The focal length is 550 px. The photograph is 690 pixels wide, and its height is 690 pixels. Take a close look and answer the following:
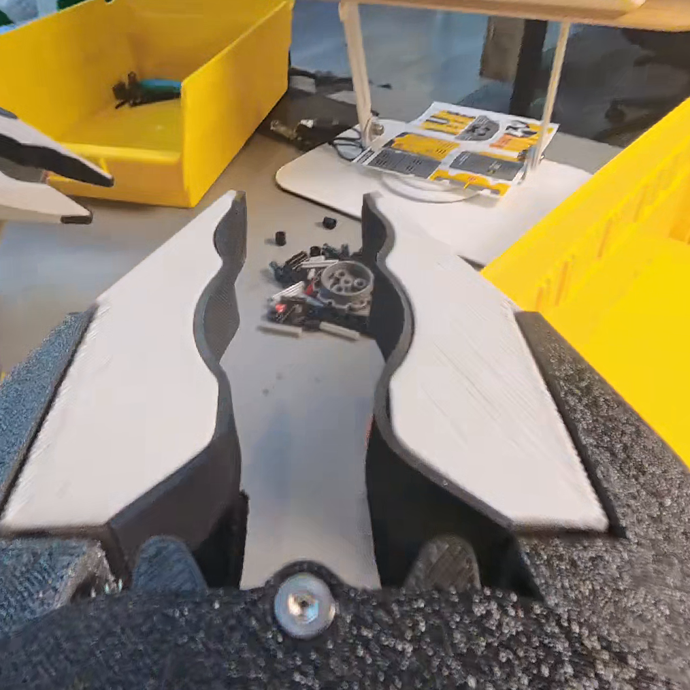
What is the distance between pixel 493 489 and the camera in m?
0.071

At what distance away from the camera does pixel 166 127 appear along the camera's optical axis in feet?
1.660

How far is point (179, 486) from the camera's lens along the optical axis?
0.069 m

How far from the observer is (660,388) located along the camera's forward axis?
0.288 m

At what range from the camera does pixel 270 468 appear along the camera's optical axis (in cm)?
25.6

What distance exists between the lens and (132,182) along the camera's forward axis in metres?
0.381

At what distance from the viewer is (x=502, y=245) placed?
0.371 m

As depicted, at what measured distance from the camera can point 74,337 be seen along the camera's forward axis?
8.6cm

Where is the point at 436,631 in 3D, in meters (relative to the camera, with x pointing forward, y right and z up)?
(0.056, 0.008, -0.025)

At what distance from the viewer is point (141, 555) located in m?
0.062
